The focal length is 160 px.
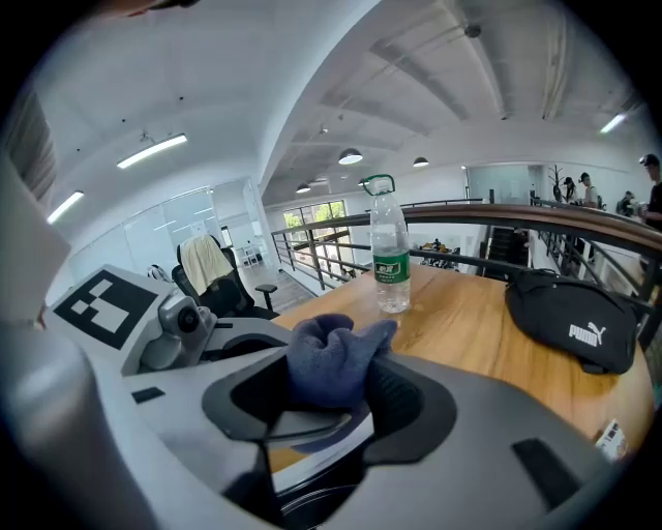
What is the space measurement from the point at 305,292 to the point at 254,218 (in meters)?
2.318

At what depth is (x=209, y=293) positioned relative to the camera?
3.336 ft

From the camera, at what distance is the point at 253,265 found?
4.578 meters

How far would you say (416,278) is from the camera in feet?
1.738

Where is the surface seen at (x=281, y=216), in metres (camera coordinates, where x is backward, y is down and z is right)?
(-5.372, -1.981, -1.786)

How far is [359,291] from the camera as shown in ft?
1.785

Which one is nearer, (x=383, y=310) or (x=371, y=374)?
(x=371, y=374)

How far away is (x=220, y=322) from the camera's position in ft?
0.372

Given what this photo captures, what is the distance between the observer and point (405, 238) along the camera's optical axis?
0.332 meters

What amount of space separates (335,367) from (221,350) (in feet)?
0.272

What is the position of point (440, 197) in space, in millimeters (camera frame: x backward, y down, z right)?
(-4343, -2497, 3676)

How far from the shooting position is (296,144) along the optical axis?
3353 mm

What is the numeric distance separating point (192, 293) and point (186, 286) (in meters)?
0.075

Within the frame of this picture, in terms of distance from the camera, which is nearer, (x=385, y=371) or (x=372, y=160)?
(x=385, y=371)

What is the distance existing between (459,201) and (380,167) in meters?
3.150

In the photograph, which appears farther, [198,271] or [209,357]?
[198,271]

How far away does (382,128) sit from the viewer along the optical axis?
10.651 feet
